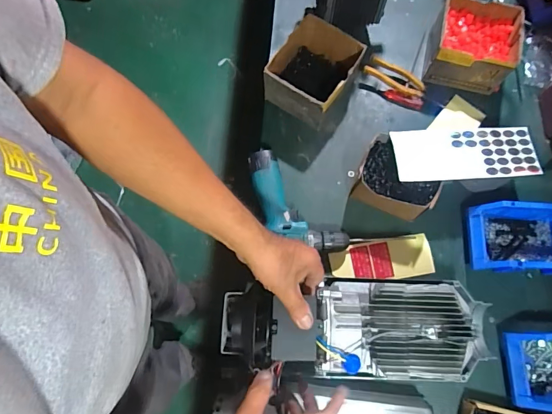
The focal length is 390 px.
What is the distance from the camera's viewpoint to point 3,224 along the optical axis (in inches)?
8.42

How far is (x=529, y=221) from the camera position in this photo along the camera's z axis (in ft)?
2.314

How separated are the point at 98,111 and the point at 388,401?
56.7 cm

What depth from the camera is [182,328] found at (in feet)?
4.402

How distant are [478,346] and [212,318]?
958mm

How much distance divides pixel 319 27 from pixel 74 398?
26.47 inches

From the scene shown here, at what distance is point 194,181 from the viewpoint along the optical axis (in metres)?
0.406

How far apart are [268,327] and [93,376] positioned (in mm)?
230

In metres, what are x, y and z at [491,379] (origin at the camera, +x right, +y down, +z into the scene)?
(0.367, 0.294, 0.640)

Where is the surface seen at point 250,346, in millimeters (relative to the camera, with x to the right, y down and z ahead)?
(-33, 189, 524)

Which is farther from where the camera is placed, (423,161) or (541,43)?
(541,43)

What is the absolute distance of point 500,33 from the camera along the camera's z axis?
737 mm

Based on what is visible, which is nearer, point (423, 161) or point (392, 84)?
point (423, 161)

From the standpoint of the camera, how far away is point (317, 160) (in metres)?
0.749

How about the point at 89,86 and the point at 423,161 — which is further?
the point at 423,161

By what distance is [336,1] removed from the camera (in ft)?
2.335

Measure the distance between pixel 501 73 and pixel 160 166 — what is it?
26.59 inches

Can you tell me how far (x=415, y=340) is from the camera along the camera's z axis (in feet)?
1.625

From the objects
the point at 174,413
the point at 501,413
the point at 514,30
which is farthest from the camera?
the point at 174,413

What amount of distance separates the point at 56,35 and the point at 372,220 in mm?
609

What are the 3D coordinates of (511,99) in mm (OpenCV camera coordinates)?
(505, -231, 802)

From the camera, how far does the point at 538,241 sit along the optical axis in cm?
70.0

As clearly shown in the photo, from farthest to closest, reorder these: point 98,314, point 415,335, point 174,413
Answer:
point 174,413 > point 415,335 > point 98,314
